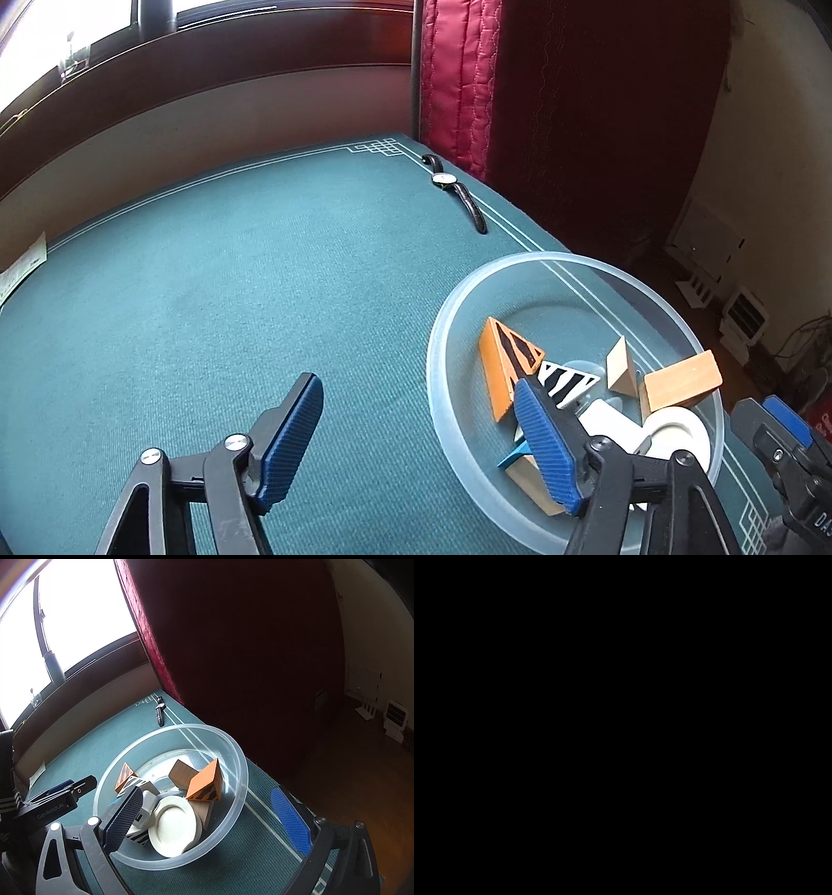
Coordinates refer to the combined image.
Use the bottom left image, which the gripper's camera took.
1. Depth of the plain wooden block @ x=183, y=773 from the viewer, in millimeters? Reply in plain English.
In camera coordinates, the plain wooden block @ x=183, y=773 has a depth of 206 mm.
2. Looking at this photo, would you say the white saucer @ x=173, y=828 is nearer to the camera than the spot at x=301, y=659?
Yes
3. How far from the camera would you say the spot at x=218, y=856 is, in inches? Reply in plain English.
The estimated depth of the spot at x=218, y=856 from the camera is 5.2 in.
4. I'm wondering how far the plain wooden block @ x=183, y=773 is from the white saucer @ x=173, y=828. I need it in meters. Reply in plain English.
The distance of the white saucer @ x=173, y=828 from the plain wooden block @ x=183, y=773 is about 0.080 m.
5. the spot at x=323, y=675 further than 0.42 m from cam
Yes
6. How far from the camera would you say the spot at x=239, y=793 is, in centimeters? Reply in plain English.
The depth of the spot at x=239, y=793 is 14.9 cm.
